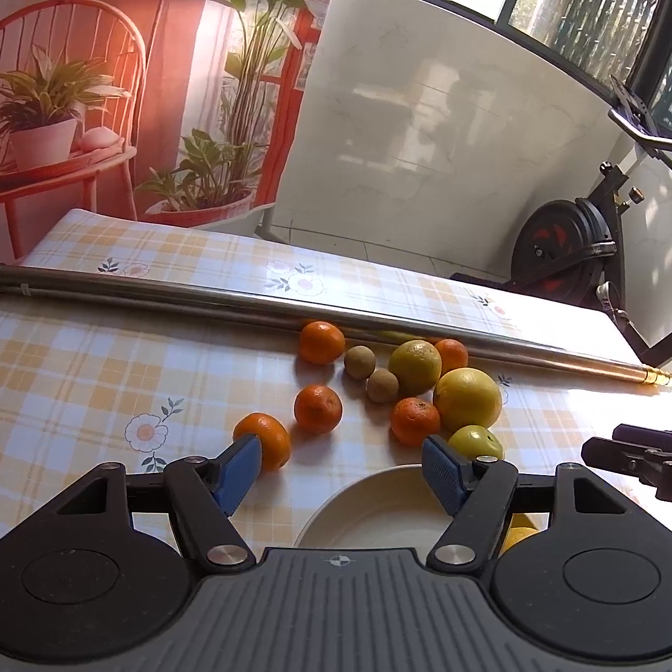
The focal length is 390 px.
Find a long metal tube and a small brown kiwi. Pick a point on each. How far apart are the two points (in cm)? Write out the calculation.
Long metal tube: at (110, 290), depth ≈ 29.5 cm
Small brown kiwi: at (383, 386), depth ≈ 31.1 cm
Offset across the image ≈ 25.1 cm
Depth offset = 31.1 − 29.5 = 1.6 cm
Distance = √(offset across the image² + depth offset²) = √(25.1² + 1.6²) = 25.2 cm
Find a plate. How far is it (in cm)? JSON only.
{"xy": [389, 509], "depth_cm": 24.5}
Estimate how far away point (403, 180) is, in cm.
133.6
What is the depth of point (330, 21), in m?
0.89
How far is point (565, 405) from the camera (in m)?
0.39
